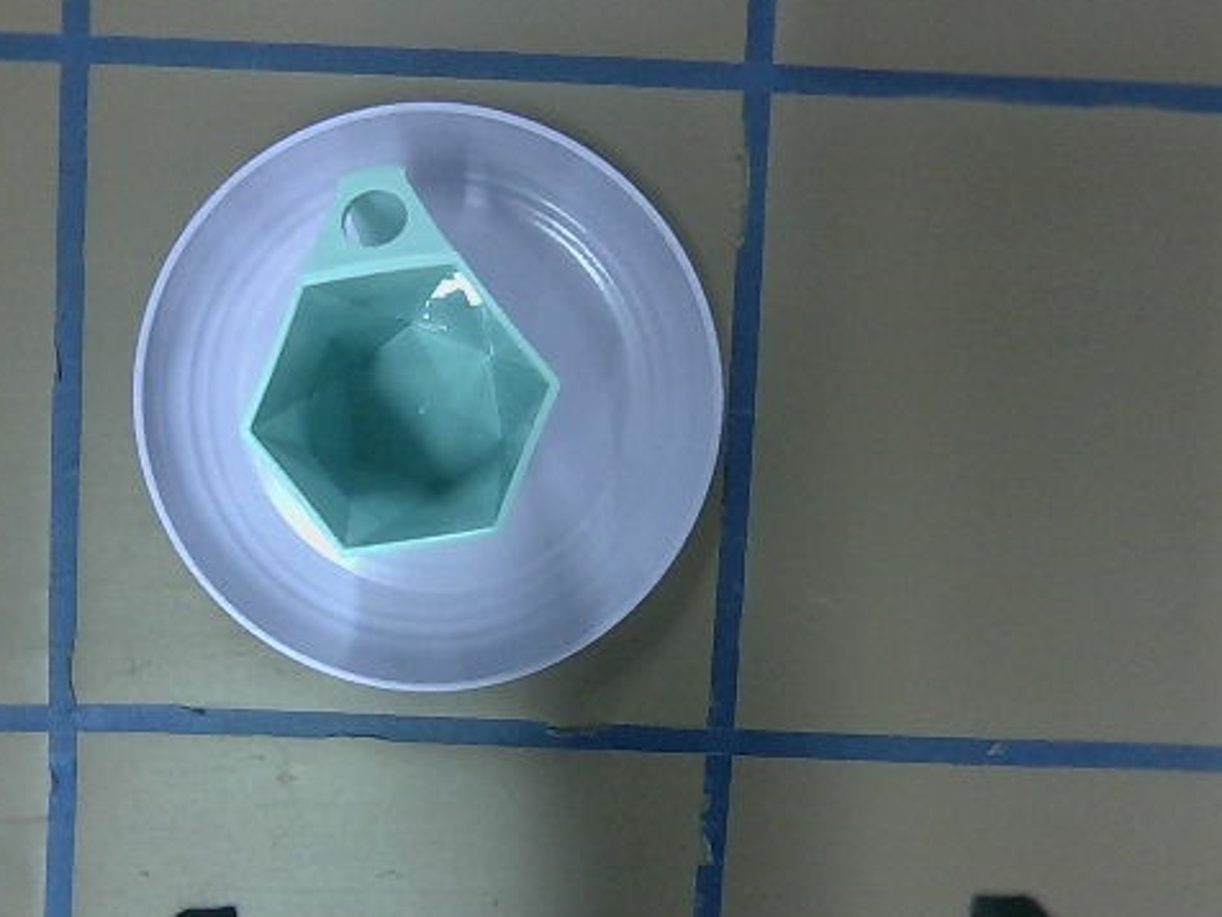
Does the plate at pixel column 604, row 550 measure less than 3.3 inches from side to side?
no
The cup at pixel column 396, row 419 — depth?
16.8 inches
